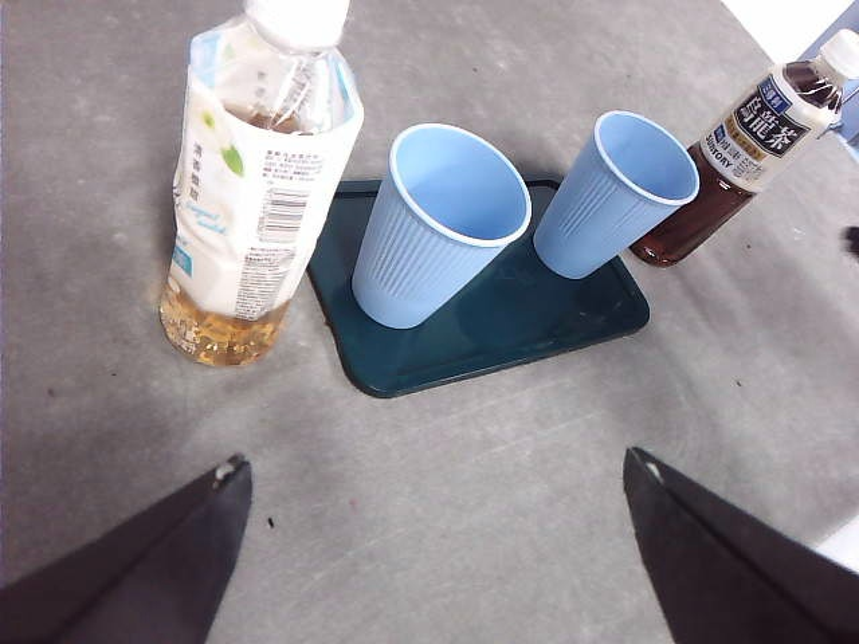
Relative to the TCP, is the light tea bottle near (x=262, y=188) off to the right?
no
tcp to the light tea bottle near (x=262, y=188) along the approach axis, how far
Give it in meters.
0.122
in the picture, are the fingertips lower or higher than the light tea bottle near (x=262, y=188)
lower
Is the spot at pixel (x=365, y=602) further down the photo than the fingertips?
yes
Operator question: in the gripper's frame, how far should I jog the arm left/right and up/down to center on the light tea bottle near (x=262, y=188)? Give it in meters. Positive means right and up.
[-0.066, 0.039]
